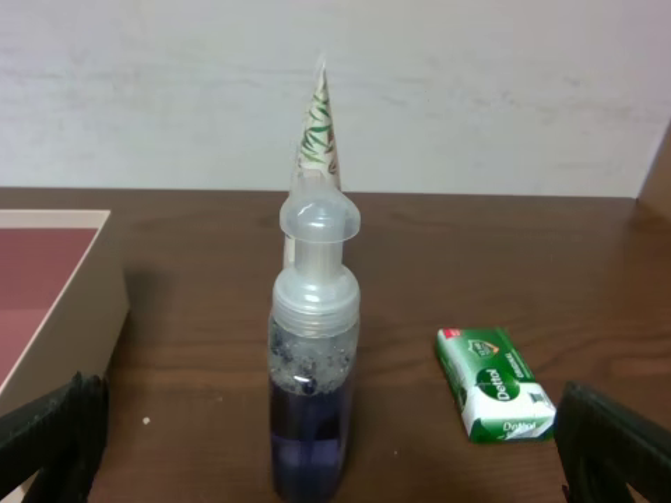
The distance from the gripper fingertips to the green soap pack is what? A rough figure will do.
23 centimeters.

